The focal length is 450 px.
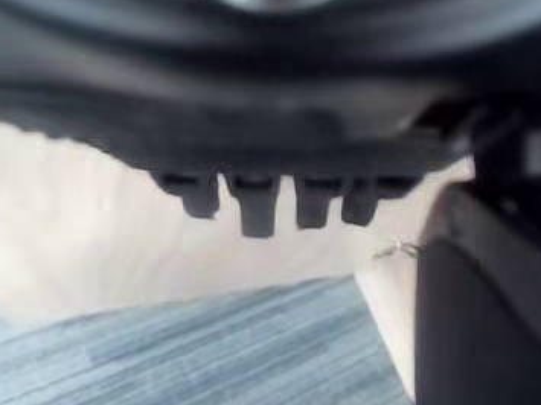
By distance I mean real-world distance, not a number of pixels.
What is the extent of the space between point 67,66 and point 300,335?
0.562 metres

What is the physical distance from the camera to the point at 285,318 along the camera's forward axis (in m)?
0.577

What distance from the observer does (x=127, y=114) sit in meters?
0.051

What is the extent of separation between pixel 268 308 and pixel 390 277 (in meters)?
0.166

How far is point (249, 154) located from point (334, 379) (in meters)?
0.563

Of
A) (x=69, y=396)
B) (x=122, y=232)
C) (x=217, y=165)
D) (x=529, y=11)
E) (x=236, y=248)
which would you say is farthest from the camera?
(x=69, y=396)

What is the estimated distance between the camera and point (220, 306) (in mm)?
562

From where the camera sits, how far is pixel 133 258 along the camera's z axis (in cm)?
33.3

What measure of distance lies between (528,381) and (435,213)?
2.3cm

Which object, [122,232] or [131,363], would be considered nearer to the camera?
[122,232]

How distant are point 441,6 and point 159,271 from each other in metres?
0.381

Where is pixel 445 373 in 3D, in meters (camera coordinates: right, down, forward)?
(0.022, 0.022, 0.055)

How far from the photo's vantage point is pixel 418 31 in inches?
1.66

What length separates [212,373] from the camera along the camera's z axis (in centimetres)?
52.8

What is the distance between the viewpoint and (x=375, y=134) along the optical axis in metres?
0.050

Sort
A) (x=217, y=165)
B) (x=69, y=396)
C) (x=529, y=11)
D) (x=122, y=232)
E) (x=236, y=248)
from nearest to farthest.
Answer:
(x=529, y=11) < (x=217, y=165) < (x=122, y=232) < (x=236, y=248) < (x=69, y=396)

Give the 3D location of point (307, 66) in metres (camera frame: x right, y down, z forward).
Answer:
(0.003, -0.012, 0.044)

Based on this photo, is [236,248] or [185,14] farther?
[236,248]

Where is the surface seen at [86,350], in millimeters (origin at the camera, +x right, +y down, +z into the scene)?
(-206, 168, 508)

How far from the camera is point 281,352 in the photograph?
558mm

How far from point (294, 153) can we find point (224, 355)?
525mm

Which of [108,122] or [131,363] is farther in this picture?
[131,363]

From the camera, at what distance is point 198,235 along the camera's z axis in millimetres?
322
